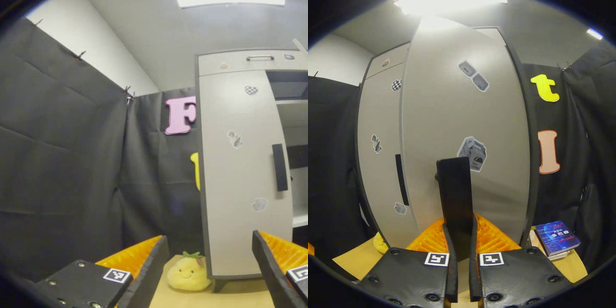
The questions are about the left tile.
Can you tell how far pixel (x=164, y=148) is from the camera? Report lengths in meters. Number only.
1.128
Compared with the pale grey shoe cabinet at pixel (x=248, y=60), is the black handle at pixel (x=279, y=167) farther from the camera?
no
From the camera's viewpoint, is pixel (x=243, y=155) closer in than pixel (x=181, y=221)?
yes
